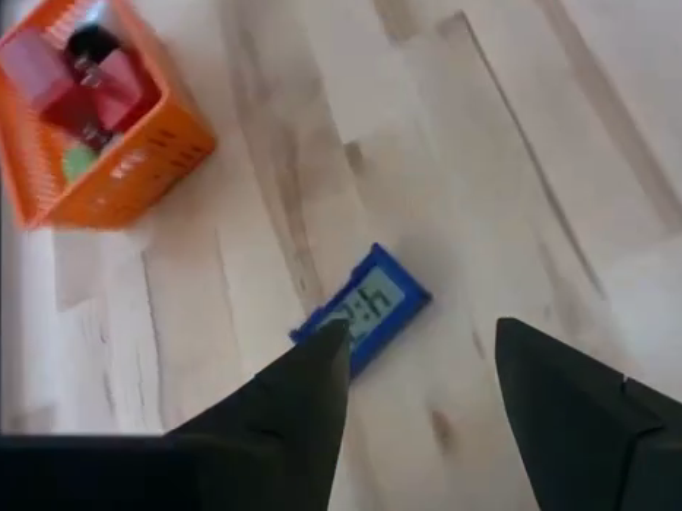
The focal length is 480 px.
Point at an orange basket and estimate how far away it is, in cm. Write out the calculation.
Position in the image: (130, 175)
Edges: (22, 18), (140, 217)
Size in pixels = sqrt((140 - 22)**2 + (217 - 18)**2) = 231 px
Actual size ~ 13.7 cm
Distance from the camera = focal length * actual size / size in pixels = 480 * 13.7 / 231 = 28.5 cm
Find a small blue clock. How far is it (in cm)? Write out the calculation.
Position in the image: (365, 310)
Edges: (337, 294), (389, 342)
Size in pixels = sqrt((389 - 337)**2 + (342 - 294)**2) = 71 px
Actual size ~ 3.4 cm
Distance from the camera = focal length * actual size / size in pixels = 480 * 3.4 / 71 = 23.0 cm
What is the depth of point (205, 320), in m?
0.26
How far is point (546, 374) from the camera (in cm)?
8.0
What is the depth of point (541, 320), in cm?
20.0
